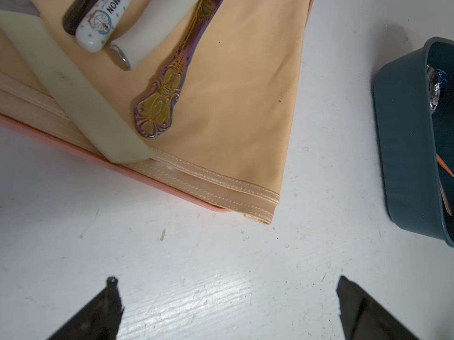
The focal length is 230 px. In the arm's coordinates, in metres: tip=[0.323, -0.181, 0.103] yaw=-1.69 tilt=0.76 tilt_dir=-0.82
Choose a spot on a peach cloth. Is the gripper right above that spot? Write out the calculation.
Peach cloth: pixel (218, 157)
Going straight down, the gripper lands at: (167, 244)
Error right in the picture ≈ 0.038 m
Error up in the picture ≈ 0.062 m
Picture right, in the arm's axes = (cos(yaw), sin(yaw)) = (cos(-1.69), sin(-1.69)) = (-0.119, -0.993)
Picture up, in the arm's axes = (-sin(yaw), cos(yaw)) = (0.993, -0.119)
Move = error right × picture right + error up × picture up = 0.038 × (-0.119, -0.993) + 0.062 × (0.993, -0.119) = (0.057, -0.045) m
Target = tip + move = (0.323, -0.181) + (0.057, -0.045) = (0.380, -0.226) m
Distance to move = √(0.057² + (-0.045)²) = 0.073 m
Lined up (within 0.02 m)? 0.073 ≥ 0.02, so no
